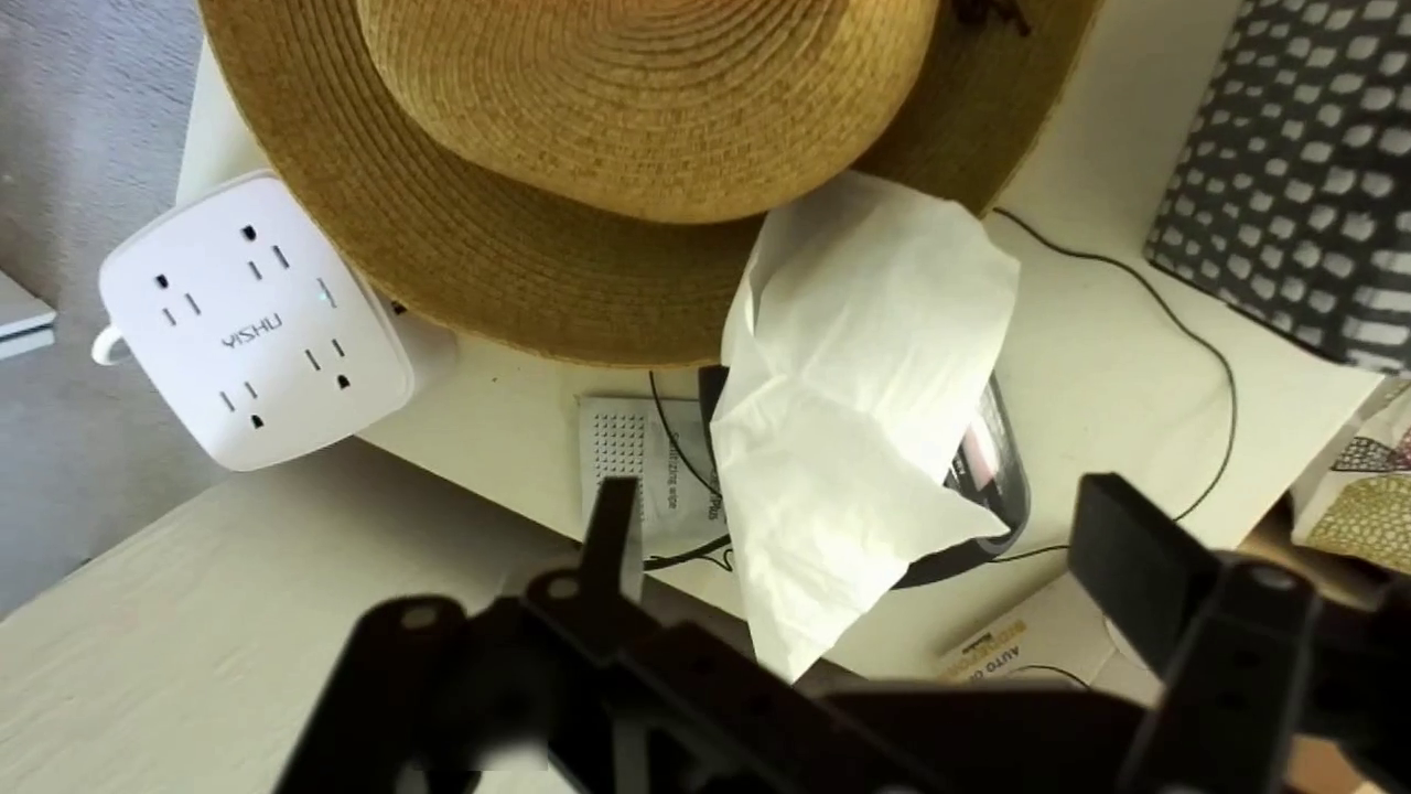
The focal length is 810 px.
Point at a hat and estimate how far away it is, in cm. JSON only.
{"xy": [649, 143], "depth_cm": 20.3}
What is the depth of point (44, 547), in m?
1.293
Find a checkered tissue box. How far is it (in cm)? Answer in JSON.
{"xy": [1289, 186], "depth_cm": 20.9}
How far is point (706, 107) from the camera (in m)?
0.196
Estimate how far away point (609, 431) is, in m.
0.341
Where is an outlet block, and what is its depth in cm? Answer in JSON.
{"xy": [258, 321], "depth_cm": 30.6}
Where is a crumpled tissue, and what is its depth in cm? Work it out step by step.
Pixel: (861, 386)
Edges: (711, 421), (964, 434)
Size in the image = √((964 − 711)² + (434 − 421)²) = 253 px
Physical size ≈ 7.5 cm
Distance from the camera = focal length × physical size ÷ size in the image = 810 × 7.5 ÷ 253 = 24.0 cm
